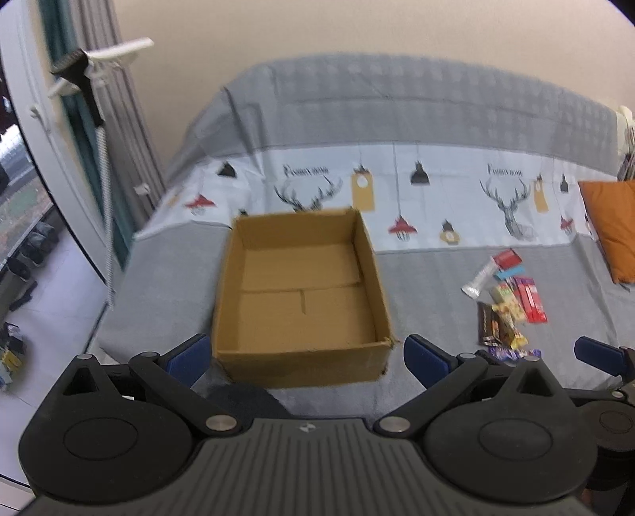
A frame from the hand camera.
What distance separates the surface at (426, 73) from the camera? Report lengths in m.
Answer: 0.670
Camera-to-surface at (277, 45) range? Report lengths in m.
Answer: 0.753
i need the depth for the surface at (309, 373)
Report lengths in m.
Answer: 0.481
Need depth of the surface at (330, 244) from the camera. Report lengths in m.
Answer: 0.719
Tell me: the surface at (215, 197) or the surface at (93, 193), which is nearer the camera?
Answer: surface at (215, 197)
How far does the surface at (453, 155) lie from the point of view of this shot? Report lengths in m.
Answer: 0.751
